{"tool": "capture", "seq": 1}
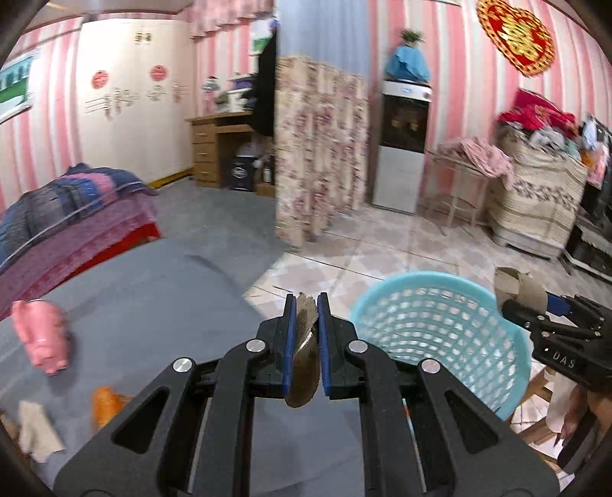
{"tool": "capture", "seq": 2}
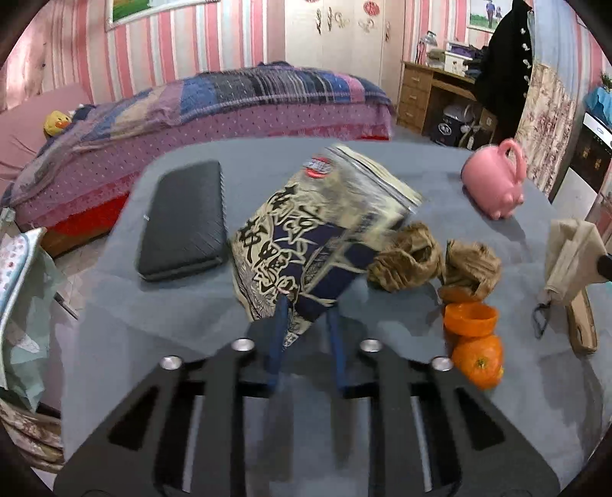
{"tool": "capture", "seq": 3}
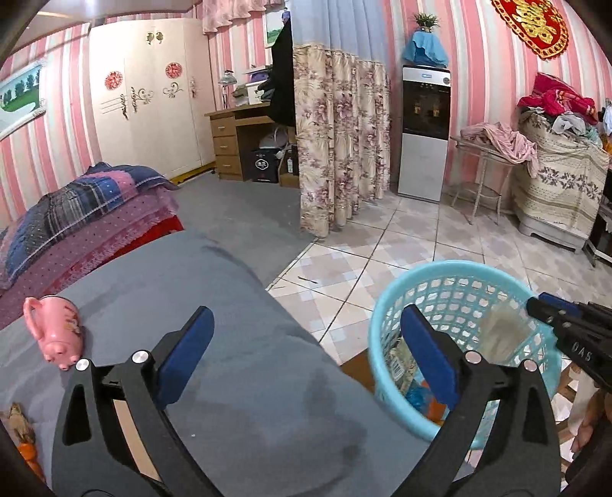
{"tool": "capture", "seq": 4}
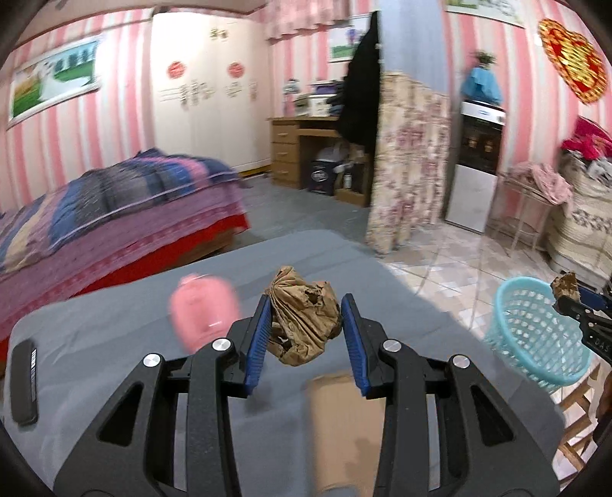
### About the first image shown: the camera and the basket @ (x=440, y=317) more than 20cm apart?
yes

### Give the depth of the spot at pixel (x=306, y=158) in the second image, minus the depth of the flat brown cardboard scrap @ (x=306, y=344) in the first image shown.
18.9cm

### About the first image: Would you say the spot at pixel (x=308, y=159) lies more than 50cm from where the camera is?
yes

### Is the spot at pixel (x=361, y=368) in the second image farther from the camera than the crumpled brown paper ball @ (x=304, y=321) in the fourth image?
no

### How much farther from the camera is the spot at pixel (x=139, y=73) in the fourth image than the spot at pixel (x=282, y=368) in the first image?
161.4cm

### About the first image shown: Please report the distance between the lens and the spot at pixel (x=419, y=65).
approximately 121.9cm

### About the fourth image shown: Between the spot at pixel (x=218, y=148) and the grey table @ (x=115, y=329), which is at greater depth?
the spot at pixel (x=218, y=148)

